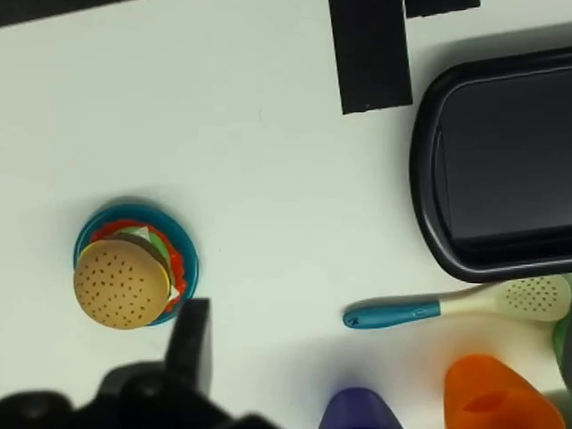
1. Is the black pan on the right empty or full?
It looks empty.
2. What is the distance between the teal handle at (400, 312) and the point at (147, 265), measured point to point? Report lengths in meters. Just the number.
0.196
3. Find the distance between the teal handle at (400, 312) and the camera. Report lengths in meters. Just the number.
0.506
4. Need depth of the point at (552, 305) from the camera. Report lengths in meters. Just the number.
0.498
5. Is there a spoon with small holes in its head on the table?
Yes, there is a spoon with a cream head that has small holes in it.
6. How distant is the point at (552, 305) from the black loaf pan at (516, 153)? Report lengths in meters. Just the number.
0.119
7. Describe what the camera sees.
A white tabletop holds a toy burger in a round teal dish on the left and a black pan on the right. Below the pan is a slotted spoon with a teal handle, and an orange item and a purple item sit along the bottom edge. Dark gripper parts show at the lower left.
